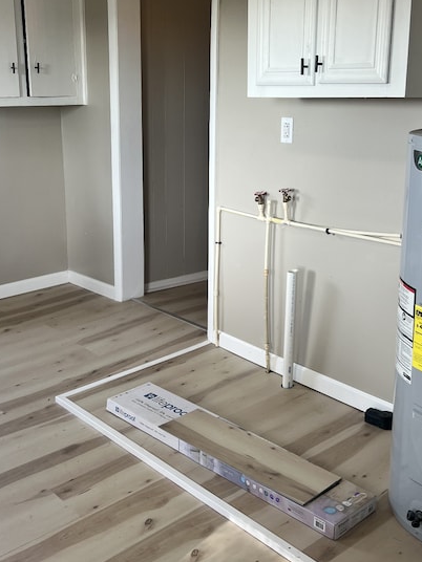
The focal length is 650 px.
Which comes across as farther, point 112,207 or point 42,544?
point 112,207

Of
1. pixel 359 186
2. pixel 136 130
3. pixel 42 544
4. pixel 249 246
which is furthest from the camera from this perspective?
pixel 136 130

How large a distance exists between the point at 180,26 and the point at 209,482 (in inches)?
129

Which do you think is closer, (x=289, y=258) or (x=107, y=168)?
(x=289, y=258)

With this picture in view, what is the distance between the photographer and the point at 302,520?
2366 millimetres

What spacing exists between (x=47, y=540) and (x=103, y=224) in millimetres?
2664

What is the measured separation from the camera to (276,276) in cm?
343

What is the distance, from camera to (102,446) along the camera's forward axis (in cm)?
287

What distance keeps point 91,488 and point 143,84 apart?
288 cm

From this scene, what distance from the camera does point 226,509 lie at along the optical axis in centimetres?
243

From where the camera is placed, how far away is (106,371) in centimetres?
359

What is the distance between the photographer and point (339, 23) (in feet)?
8.23

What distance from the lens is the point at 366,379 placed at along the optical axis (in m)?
3.11

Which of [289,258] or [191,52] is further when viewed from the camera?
[191,52]

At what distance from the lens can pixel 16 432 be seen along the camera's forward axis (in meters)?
3.00

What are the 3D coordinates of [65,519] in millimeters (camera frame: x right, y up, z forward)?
(-516, -849, 2423)

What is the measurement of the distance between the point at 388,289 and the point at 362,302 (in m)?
0.16

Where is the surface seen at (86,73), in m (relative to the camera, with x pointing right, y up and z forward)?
(-0.85, 1.42, 4.44)

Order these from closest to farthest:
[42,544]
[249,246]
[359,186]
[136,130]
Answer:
[42,544] < [359,186] < [249,246] < [136,130]

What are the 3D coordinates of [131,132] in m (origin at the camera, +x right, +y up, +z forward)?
(-0.53, 1.00, 4.38)

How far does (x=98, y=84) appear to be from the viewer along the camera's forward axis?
4.39m

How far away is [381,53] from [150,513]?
1902mm

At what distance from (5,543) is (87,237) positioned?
279 cm
